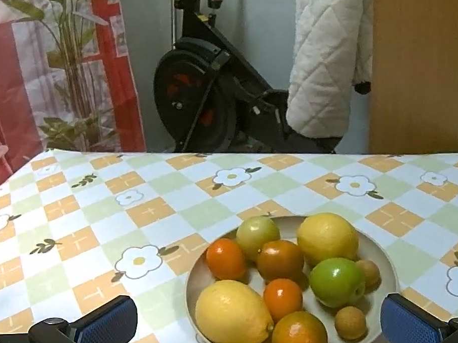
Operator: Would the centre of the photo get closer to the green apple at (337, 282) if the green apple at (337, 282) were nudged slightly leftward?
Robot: Yes.
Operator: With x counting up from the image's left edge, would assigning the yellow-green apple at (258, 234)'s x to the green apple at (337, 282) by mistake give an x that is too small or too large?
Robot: Too small.
